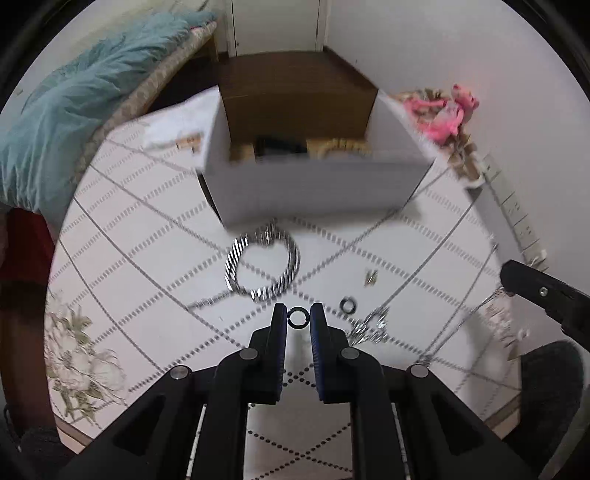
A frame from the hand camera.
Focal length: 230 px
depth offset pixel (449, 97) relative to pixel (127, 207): 35.7 cm
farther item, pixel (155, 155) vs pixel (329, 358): Pixel (155, 155)
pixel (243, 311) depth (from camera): 16.2 cm
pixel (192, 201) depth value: 20.3 cm
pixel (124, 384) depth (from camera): 12.4 cm
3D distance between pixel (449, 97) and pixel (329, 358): 96.4 cm
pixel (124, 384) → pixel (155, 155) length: 26.4 cm
